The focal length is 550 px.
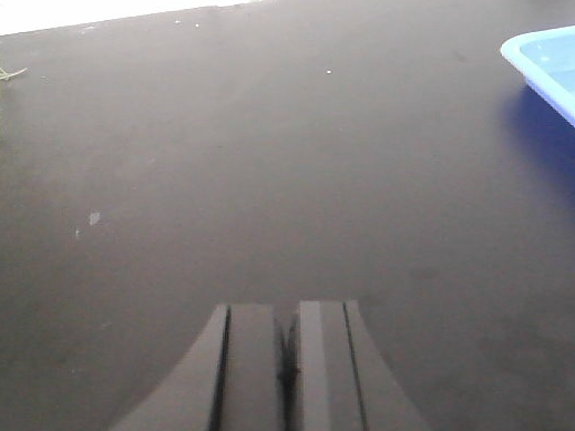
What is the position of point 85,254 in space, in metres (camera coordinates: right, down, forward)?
(-0.128, 0.025, 0.350)

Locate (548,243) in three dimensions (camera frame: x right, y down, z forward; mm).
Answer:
(141, 15, 298)

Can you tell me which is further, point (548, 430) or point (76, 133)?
point (76, 133)

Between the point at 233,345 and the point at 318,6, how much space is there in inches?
25.46

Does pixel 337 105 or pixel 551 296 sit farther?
pixel 337 105

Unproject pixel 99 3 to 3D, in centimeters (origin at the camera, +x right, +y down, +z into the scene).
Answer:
(-26.7, -30.0, 77.1)

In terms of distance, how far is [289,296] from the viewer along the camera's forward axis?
0.967 ft

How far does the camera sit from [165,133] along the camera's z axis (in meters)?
0.469

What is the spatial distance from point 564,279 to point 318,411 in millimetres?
237

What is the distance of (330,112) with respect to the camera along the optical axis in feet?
1.497

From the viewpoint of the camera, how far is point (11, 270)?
346mm

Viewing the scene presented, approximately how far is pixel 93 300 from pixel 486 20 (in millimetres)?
482

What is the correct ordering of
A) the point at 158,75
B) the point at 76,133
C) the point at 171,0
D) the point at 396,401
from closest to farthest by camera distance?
the point at 396,401
the point at 76,133
the point at 158,75
the point at 171,0

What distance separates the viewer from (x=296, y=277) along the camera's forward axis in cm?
30.6

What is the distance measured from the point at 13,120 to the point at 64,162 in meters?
0.127

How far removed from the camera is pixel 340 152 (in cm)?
40.3

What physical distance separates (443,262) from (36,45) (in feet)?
2.053

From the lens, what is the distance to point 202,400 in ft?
0.265

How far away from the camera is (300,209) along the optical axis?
1.165 feet

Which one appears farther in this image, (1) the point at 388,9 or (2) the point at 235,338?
(1) the point at 388,9

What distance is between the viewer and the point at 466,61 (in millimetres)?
496

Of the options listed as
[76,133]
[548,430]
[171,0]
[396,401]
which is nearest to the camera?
[396,401]

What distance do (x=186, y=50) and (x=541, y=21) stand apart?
37.8 cm
